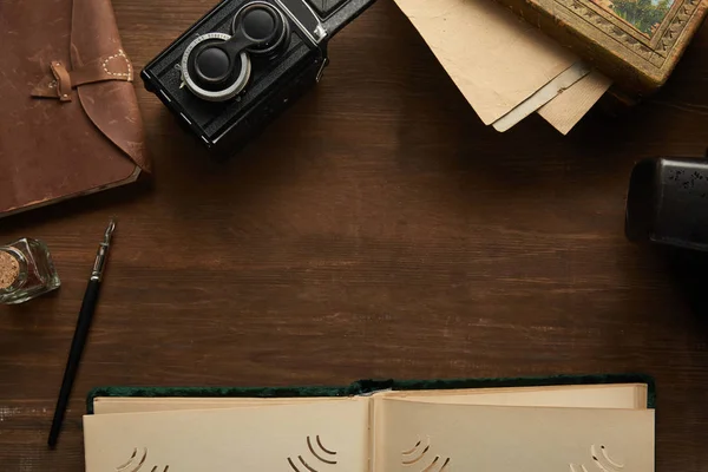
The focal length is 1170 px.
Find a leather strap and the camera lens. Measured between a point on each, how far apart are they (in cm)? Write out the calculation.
Leather strap: pixel (83, 76), depth ≈ 82.8 cm
Camera lens: pixel (214, 69), depth ≈ 77.8 cm
Offset across the image ≈ 9.8 cm
Depth offset = 82.8 - 77.8 = 5.0 cm
Straight-line distance = √(offset across the image² + depth offset²) = √(9.8² + 5.0²) = 11.0 cm
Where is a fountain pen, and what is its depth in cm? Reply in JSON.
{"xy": [82, 330], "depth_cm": 83.2}
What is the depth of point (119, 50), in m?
0.833
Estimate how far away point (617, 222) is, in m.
0.852
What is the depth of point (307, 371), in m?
0.839
